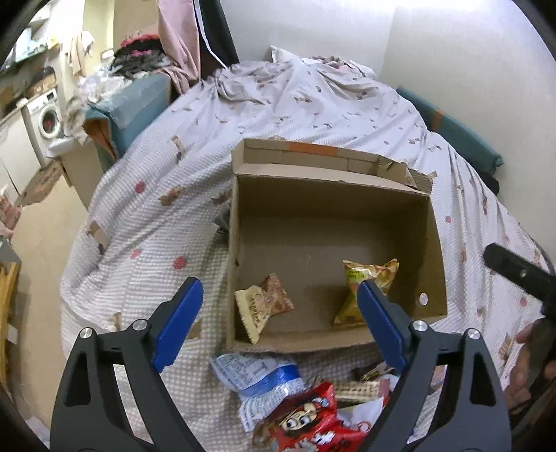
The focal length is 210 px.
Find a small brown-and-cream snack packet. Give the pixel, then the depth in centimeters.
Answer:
(262, 306), 24.5 centimeters

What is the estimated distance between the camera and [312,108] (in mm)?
796

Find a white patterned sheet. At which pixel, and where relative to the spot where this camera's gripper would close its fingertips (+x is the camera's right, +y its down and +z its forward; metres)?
[313, 104], offset (0.146, -0.541, 0.679)

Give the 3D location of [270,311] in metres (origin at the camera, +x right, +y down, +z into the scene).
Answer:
(-0.011, 0.109, 0.248)

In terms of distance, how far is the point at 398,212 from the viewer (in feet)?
1.018

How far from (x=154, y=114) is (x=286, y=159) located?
42.0 cm

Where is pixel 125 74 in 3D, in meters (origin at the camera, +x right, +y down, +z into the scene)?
(-0.545, -0.529, 0.469)

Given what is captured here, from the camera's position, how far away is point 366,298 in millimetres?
95

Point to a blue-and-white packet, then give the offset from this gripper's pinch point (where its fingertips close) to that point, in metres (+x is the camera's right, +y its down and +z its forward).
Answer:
[257,379], offset (-0.021, 0.121, 0.040)

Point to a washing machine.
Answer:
[49, 118]

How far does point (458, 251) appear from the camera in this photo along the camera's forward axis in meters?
0.352

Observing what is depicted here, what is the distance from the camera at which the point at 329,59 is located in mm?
1062

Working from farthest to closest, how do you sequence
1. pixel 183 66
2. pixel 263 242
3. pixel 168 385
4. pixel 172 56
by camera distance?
pixel 183 66 → pixel 172 56 → pixel 263 242 → pixel 168 385

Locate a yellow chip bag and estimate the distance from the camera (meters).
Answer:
[354,274], 0.251 meters

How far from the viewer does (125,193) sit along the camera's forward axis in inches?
12.48

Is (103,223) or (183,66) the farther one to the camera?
(183,66)

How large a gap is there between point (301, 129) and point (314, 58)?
0.961 meters

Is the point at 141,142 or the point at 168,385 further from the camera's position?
the point at 141,142

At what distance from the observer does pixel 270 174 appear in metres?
0.233

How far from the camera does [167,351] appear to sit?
6.2cm

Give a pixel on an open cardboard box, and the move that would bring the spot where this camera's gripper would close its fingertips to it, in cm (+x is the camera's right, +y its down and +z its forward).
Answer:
[334, 202], offset (7.5, -6.4, 15.5)

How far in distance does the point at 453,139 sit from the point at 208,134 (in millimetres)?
1249

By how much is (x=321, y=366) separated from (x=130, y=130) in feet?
1.780
